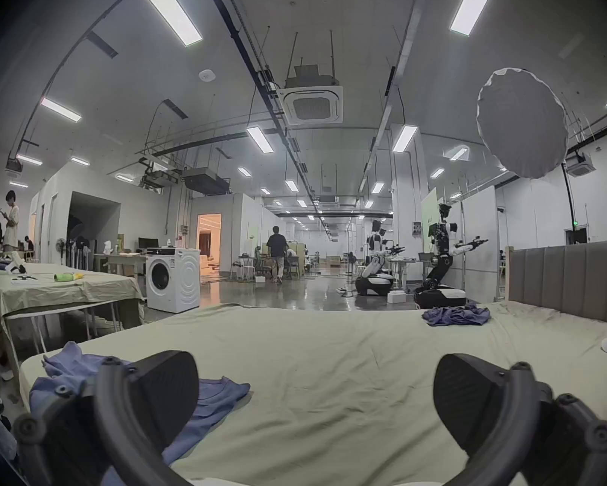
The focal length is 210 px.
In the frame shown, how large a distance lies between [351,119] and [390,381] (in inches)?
281.31

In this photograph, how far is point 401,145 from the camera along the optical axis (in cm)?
441.6

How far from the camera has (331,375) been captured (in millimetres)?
439

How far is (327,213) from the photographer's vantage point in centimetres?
816.6

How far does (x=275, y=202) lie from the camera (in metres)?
8.480

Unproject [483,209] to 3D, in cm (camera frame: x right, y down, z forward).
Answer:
(265.1, -53.1, 240.2)

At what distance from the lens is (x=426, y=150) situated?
6.605 m

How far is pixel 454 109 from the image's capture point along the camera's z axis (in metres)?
4.388

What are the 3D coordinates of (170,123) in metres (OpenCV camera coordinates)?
(-4.589, -4.109, 5.711)

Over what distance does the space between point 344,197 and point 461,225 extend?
5648mm

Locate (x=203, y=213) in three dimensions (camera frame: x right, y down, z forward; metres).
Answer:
(-3.817, -1.137, 7.548)

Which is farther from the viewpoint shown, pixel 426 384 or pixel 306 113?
pixel 306 113

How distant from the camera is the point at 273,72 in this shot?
427.0 cm

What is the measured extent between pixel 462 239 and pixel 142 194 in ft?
29.189

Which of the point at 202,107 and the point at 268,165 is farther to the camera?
the point at 268,165

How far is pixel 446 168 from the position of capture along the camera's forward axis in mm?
7015

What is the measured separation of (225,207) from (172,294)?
5656mm

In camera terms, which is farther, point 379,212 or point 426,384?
point 379,212

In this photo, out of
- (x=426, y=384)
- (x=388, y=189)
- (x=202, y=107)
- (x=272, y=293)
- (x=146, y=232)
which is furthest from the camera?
(x=388, y=189)

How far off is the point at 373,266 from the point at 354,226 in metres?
3.816

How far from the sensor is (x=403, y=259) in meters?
3.768

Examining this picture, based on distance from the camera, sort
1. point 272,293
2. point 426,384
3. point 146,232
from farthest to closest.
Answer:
point 146,232 → point 272,293 → point 426,384

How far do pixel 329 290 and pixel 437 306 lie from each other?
2.899 m
